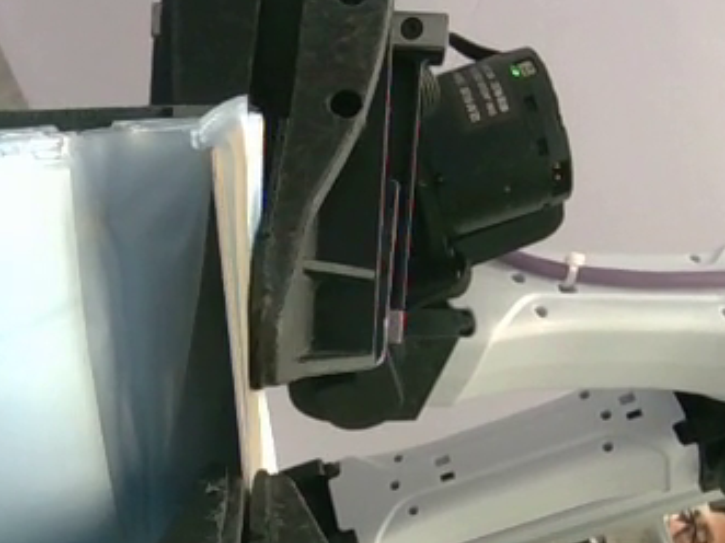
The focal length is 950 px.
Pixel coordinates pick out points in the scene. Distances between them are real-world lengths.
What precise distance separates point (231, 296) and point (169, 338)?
1.0cm

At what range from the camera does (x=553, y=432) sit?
0.522 m

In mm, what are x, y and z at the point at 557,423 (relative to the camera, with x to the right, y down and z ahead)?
(105, 84, 525)

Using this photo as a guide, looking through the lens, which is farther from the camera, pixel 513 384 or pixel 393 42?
pixel 513 384

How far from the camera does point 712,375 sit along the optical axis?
0.460 m

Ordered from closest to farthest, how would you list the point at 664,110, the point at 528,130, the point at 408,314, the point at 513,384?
the point at 528,130 < the point at 408,314 < the point at 513,384 < the point at 664,110

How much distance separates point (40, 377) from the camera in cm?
12.0

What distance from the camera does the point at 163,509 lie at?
131 mm

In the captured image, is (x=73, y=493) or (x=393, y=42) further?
(x=393, y=42)

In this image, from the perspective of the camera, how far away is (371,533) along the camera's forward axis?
1.724 feet

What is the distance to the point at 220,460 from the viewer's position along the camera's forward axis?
0.439 feet

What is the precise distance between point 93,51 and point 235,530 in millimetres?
684

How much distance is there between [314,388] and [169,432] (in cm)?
23.5

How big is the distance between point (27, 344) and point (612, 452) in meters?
0.439

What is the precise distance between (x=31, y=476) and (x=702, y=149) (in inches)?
30.00

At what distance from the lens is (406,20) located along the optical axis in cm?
26.0

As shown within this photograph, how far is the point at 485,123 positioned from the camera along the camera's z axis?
0.327 m

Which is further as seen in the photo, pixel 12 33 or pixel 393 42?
pixel 12 33

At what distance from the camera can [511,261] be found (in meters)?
0.418

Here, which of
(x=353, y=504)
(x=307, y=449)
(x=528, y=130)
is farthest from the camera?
(x=307, y=449)

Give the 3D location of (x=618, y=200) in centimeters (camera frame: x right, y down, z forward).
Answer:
(20.6, -5.6, 81.0)

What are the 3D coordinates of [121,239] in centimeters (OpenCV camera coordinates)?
(-3.2, -0.4, 12.5)
